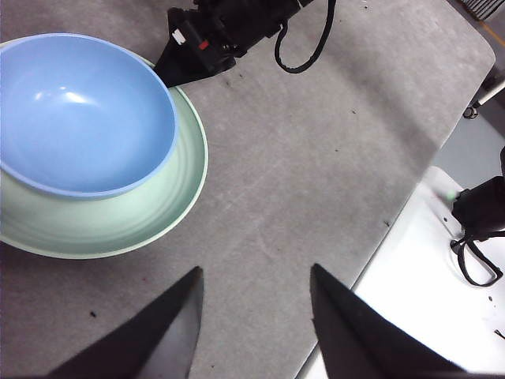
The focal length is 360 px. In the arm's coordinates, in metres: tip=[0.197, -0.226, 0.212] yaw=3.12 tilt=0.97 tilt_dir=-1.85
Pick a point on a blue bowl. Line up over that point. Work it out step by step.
Blue bowl: pixel (88, 118)
Going straight down, the gripper lands at: (173, 354)
Gap right in the image: about -0.099 m
Gap up in the image: about 0.173 m
Image right, in the arm's axes = (cos(yaw), sin(yaw)) = (cos(3.12), sin(3.12)) = (-1.000, 0.022)
Image up, in the arm's axes = (-sin(yaw), cos(yaw)) = (-0.022, -1.000)
Move = gap right * image right + gap up * image up = -0.099 * (-1.000, 0.022) + 0.173 * (-0.022, -1.000) = (0.095, -0.175) m
Goal = tip + move = (0.197, -0.226) + (0.095, -0.175) = (0.292, -0.401) m
Length of the move = sqrt(0.095^2 + (-0.175)^2) = 0.199 m
Lined up to begin with (within 0.02 m)? 0.199 >= 0.02, so no
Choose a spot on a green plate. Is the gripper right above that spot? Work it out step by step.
Green plate: pixel (43, 224)
Going straight down, the gripper lands at: (173, 354)
Gap right in the image: about -0.107 m
Gap up in the image: about 0.077 m
Image right, in the arm's axes = (cos(yaw), sin(yaw)) = (cos(3.12), sin(3.12)) = (-1.000, 0.022)
Image up, in the arm's axes = (-sin(yaw), cos(yaw)) = (-0.022, -1.000)
Move = gap right * image right + gap up * image up = -0.107 * (-1.000, 0.022) + 0.077 * (-0.022, -1.000) = (0.105, -0.079) m
Goal = tip + move = (0.197, -0.226) + (0.105, -0.079) = (0.302, -0.305) m
Length of the move = sqrt(0.105^2 + (-0.079)^2) = 0.131 m
Lined up (within 0.02 m)? 0.131 >= 0.02, so no
